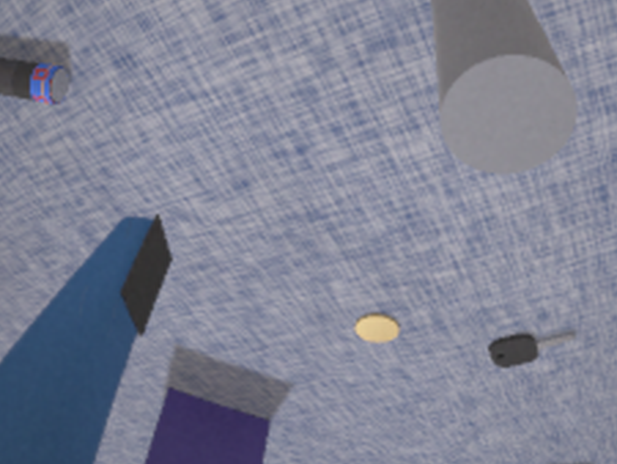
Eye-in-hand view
> Which of the two, the key at (522, 347) or the cylinder at (494, 70), is further from the camera?
the key
> How much distance lies between the coin at (377, 328) and point (300, 396), point to point?
approx. 0.087 m
> How far away does the battery at (12, 78) sit from the point where this was shot?
approx. 0.189 m
> Estimate the distance between the camera and the coin at (377, 328).
approx. 0.267 m
> how far away is point (138, 111) from the battery at (12, 78)
approx. 0.051 m
